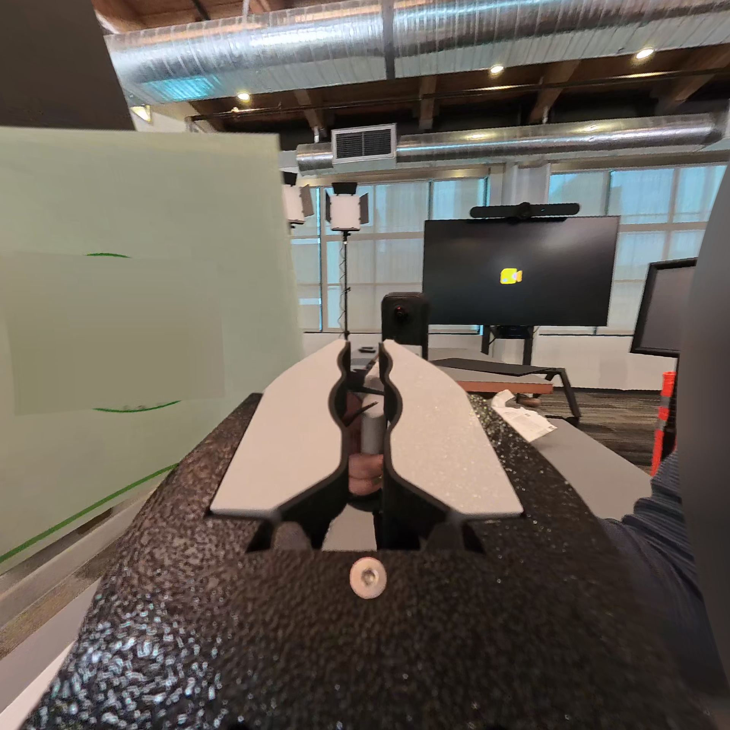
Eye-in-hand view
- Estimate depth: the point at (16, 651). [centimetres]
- 25.2 centimetres
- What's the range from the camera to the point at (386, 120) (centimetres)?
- 371.3 centimetres
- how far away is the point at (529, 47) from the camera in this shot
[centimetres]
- 200.8 centimetres
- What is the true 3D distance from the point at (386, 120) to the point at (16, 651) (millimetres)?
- 4744 millimetres
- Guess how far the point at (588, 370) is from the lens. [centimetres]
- 405.0 centimetres
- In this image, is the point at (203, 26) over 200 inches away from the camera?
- no
